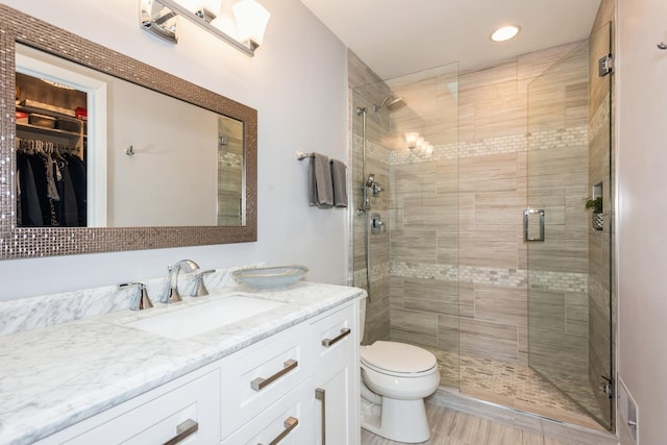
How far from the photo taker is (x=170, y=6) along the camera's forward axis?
3.72ft

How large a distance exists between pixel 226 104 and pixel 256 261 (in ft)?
2.46

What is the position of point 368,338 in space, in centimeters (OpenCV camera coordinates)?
(25, 83, 233)

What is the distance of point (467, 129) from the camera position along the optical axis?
275 cm

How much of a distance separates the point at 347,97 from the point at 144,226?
178 centimetres

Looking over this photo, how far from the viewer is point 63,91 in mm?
979

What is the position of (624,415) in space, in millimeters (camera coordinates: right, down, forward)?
(1403, 929, 1559)

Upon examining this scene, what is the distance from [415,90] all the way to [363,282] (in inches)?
59.0

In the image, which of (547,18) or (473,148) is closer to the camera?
(547,18)

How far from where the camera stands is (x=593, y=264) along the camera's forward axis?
2.04m

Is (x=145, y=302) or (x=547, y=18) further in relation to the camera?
(x=547, y=18)

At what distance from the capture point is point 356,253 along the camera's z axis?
96.5 inches

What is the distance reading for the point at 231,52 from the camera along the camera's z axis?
1503 mm

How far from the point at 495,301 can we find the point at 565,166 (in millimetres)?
1151

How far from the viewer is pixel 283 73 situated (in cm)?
182

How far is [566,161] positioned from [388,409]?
205 centimetres

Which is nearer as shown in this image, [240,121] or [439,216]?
[240,121]

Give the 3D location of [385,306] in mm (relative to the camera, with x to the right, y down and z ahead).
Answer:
(413, 676, 2590)

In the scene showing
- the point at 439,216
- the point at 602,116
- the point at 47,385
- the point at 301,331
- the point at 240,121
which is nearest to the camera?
the point at 47,385

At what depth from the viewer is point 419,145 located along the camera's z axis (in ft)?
8.15

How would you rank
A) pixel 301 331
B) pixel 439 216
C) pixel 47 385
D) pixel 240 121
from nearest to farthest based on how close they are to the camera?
pixel 47 385 → pixel 301 331 → pixel 240 121 → pixel 439 216

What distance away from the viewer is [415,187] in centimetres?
250

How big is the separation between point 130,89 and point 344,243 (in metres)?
1.59
